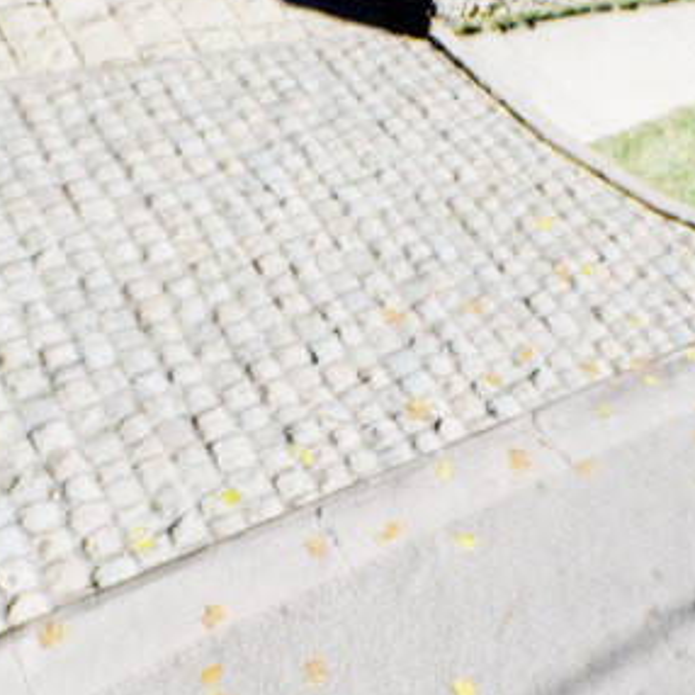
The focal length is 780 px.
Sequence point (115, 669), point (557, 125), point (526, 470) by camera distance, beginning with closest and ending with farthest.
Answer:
point (115, 669) < point (526, 470) < point (557, 125)

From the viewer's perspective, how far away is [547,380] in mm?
4306

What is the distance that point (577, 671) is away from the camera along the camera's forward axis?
329cm

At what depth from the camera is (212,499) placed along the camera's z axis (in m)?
3.47

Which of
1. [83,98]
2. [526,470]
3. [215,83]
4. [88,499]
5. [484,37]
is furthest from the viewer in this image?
[484,37]

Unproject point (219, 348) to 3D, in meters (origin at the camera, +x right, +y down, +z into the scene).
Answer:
(-0.64, 0.03, 3.97)

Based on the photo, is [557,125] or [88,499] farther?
[557,125]

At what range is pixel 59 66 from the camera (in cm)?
517

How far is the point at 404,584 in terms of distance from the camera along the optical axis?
3391mm

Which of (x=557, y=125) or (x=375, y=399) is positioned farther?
(x=557, y=125)

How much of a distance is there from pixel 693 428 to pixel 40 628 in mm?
3492

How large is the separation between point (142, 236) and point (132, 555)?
184 centimetres

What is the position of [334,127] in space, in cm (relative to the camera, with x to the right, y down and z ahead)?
(-8, -140, 531)

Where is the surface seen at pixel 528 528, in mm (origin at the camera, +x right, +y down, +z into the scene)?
(883, 899, 3696)

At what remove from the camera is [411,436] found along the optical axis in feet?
12.8

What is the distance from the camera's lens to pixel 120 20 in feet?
18.4

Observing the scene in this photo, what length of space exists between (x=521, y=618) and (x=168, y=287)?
7.90ft

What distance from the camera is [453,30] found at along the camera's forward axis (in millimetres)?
6285

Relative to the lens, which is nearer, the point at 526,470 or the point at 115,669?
the point at 115,669

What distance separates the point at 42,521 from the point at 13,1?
3.87 m

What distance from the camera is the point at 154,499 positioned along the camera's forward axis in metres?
3.40

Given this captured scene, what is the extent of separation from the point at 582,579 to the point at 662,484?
80 cm

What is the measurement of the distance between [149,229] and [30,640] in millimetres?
2282
